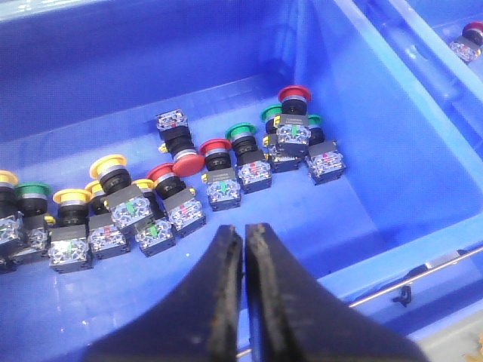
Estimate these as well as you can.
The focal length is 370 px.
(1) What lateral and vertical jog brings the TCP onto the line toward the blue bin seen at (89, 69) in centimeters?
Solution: 15.8 centimetres to the left / 2.7 centimetres up
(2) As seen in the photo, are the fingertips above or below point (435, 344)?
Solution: above
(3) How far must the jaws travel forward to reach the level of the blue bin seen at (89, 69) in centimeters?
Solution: 31.6 centimetres
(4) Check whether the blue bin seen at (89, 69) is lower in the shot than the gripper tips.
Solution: no
